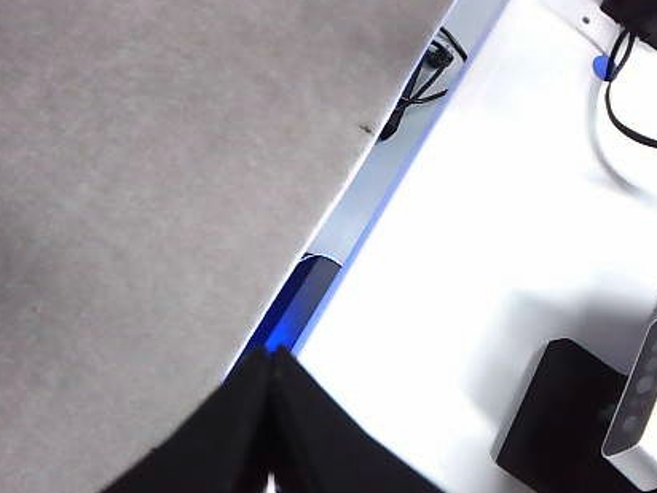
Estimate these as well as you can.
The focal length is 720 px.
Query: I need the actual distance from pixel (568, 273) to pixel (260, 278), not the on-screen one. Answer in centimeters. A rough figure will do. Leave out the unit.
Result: 20
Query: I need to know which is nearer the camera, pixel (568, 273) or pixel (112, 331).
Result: pixel (112, 331)
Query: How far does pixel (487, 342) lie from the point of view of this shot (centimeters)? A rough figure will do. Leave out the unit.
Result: 43
